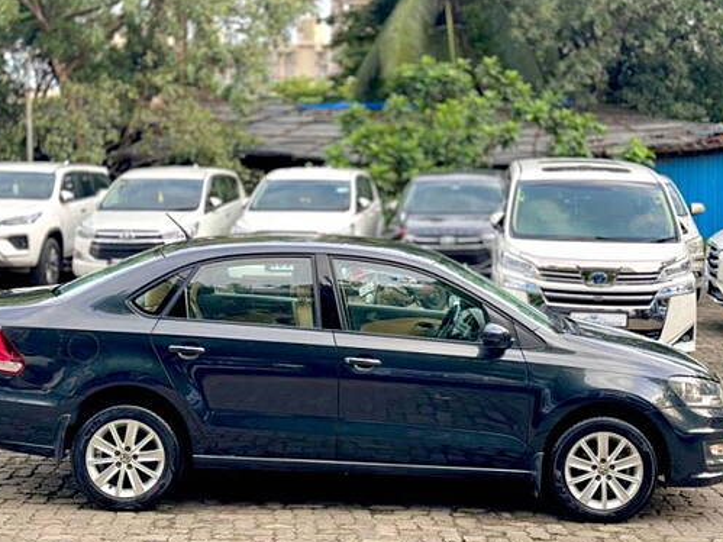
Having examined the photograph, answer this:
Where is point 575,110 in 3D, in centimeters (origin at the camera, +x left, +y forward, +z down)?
(-452, 2822, -338)

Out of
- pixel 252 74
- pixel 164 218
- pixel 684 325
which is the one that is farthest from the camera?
pixel 252 74

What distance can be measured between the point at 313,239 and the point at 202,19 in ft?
59.6

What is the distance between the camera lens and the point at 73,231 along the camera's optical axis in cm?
2047

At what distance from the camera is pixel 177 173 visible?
778 inches

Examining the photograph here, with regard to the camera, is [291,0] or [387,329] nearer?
[387,329]

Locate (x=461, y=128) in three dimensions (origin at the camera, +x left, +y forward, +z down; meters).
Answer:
(-1.74, 23.32, -2.49)

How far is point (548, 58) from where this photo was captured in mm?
29493

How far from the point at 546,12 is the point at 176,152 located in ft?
27.1

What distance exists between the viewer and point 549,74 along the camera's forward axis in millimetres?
29646

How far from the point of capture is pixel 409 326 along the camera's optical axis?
7.63 meters

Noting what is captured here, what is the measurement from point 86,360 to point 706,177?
20911 mm

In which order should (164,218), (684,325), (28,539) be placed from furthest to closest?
(164,218) > (684,325) > (28,539)

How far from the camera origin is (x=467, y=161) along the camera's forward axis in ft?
76.6

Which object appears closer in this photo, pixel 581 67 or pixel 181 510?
pixel 181 510

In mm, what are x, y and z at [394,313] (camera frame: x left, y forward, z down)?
(-191, 7652, 245)

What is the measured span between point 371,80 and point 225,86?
491 cm

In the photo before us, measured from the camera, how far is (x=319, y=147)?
2699 centimetres

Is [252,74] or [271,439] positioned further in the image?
[252,74]

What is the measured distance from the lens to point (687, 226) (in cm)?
1408

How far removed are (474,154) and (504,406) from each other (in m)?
16.1

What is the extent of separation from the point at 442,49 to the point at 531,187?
17.5 meters

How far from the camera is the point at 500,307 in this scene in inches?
300
